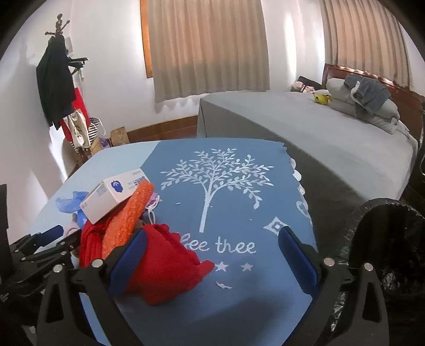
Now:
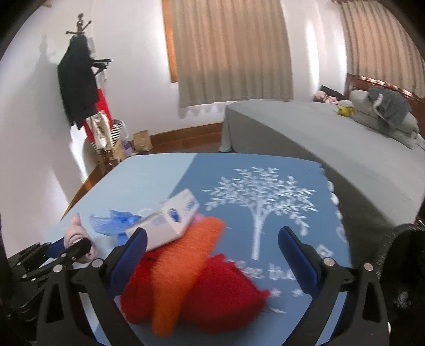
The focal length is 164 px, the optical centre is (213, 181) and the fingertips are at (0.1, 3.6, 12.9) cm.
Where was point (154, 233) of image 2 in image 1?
[98, 203]
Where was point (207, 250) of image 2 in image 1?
[138, 212]
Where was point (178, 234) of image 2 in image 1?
[118, 202]
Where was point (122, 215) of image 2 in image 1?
[82, 194]
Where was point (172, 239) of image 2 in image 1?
[113, 208]
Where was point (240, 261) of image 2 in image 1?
[187, 234]
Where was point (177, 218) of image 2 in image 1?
[119, 188]
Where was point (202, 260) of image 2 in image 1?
[132, 222]
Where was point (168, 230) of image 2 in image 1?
[109, 199]
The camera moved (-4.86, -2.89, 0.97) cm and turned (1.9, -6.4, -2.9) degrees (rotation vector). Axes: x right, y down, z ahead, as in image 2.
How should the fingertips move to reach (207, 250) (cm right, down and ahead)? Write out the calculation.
Same point in image 1: (138, 212)
Lens distortion: too large to triangulate
Depth by eye ≈ 12.7 cm
Right of the camera ≈ -0.5 cm
Down from the camera ≈ 5.7 cm
From the fingertips = (right, down, depth) - fingertips = (-0.5, 5.7, 12.7) - (0.1, 3.6, 12.9) = (-0.6, 2.1, -0.2) cm
Between the fingers? no
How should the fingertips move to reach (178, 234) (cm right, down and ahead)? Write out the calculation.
Same point in image 1: (118, 202)
Lens distortion: too large to triangulate
Depth by eye ≈ 14.4 cm
Right of the camera ≈ -3.3 cm
Down from the camera ≈ 4.9 cm
From the fingertips = (right, down, depth) - fingertips = (-3.3, 4.9, 14.4) - (0.1, 3.6, 12.9) = (-3.4, 1.3, 1.5) cm
Between the fingers? maybe
